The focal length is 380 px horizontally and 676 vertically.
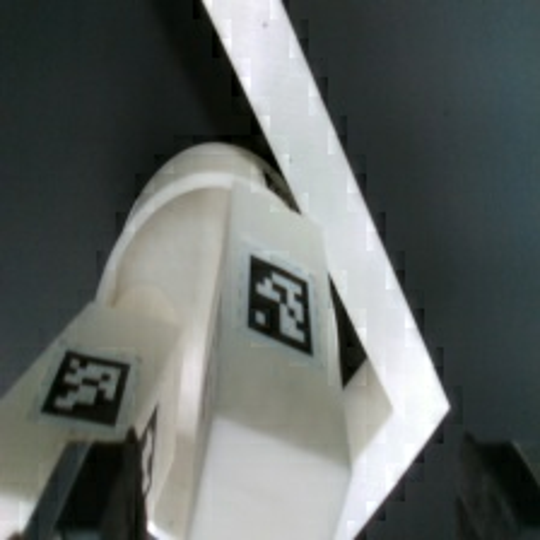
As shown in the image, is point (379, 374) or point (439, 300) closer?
point (379, 374)

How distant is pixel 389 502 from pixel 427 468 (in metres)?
0.024

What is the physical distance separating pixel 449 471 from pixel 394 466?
0.065m

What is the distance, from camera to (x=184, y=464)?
0.587ft

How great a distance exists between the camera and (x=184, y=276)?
16.5 cm

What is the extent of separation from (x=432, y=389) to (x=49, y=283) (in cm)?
17.2

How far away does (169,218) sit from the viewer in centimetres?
15.8

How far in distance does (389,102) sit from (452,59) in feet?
0.097

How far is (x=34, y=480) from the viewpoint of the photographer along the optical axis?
0.304ft

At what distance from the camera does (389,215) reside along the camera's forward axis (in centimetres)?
18.2

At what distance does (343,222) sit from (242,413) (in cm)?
7.3

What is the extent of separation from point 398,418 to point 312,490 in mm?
92

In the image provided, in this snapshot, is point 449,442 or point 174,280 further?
point 449,442

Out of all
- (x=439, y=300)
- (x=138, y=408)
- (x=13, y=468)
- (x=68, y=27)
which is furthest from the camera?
(x=439, y=300)

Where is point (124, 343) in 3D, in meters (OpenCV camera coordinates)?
(-0.052, 0.015, 0.132)

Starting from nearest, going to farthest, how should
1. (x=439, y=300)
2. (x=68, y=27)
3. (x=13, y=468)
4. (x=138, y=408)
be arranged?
(x=13, y=468) → (x=138, y=408) → (x=68, y=27) → (x=439, y=300)

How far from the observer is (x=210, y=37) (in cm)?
15.6

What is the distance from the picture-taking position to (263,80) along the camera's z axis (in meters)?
0.131

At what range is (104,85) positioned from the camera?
0.154 meters

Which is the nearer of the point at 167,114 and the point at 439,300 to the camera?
the point at 167,114

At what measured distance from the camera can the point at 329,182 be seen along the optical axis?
0.142m

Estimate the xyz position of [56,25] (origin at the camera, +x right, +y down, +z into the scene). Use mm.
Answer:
(-84, -52, 148)

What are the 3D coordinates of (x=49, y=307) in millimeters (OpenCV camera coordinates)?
(-100, 10, 170)
